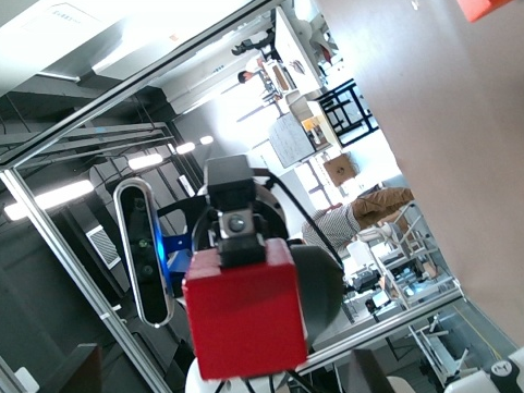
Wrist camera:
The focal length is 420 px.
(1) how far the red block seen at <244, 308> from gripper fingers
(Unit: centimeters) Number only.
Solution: 3.8
